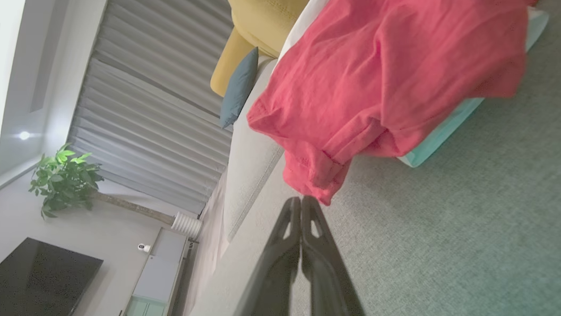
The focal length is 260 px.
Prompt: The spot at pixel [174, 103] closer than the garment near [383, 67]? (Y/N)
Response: N

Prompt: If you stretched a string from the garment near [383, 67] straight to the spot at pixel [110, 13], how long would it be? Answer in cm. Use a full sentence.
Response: The vector from the garment near [383, 67] to the spot at pixel [110, 13] has a length of 419.6 cm.

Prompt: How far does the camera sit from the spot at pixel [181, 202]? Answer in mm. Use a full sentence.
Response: The distance between the lens and the spot at pixel [181, 202] is 4364 mm.

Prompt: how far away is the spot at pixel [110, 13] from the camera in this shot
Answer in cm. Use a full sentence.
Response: The distance from the camera to the spot at pixel [110, 13] is 336.4 cm.

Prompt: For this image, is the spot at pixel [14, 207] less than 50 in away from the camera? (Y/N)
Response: N

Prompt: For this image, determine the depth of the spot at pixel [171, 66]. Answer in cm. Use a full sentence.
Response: The spot at pixel [171, 66] is at a depth of 363.9 cm.

